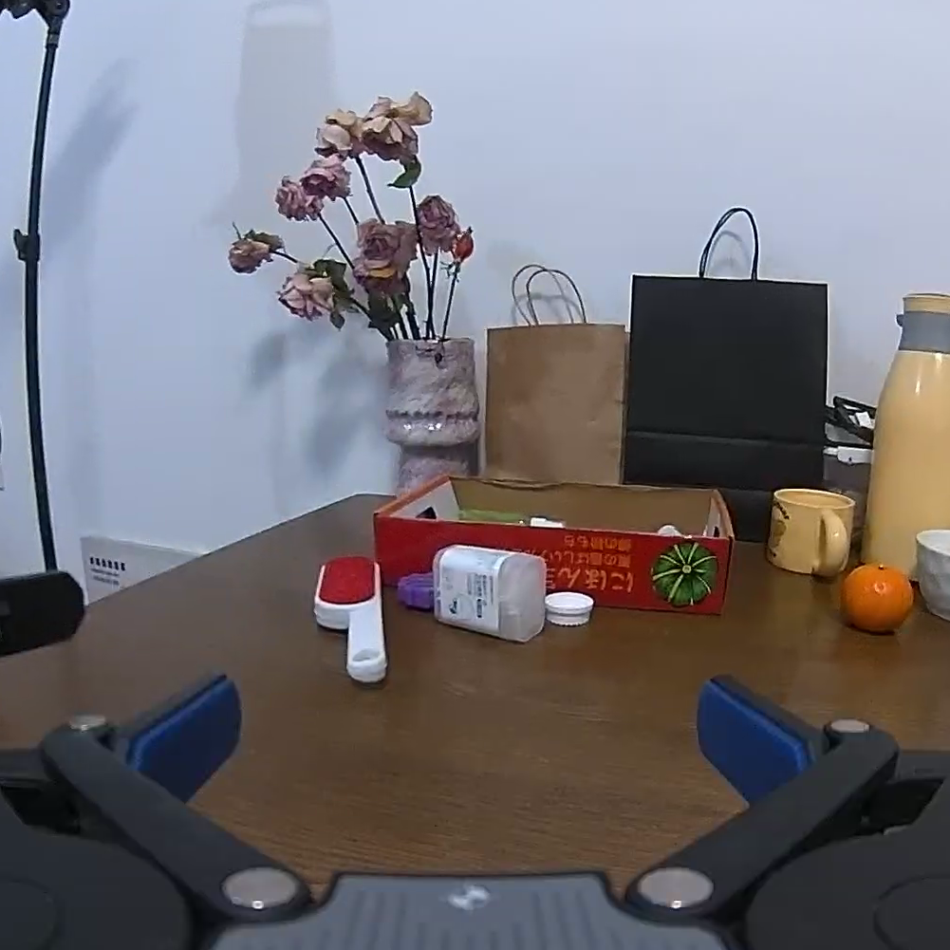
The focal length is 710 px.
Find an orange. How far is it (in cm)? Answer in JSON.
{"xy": [877, 593], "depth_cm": 52.2}
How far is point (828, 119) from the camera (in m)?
0.782
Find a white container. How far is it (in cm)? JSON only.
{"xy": [487, 589], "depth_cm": 54.1}
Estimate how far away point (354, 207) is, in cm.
105.2
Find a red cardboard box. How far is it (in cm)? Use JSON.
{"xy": [608, 550], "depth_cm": 60.5}
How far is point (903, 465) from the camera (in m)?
0.651
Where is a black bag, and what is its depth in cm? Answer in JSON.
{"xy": [724, 358], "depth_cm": 81.3}
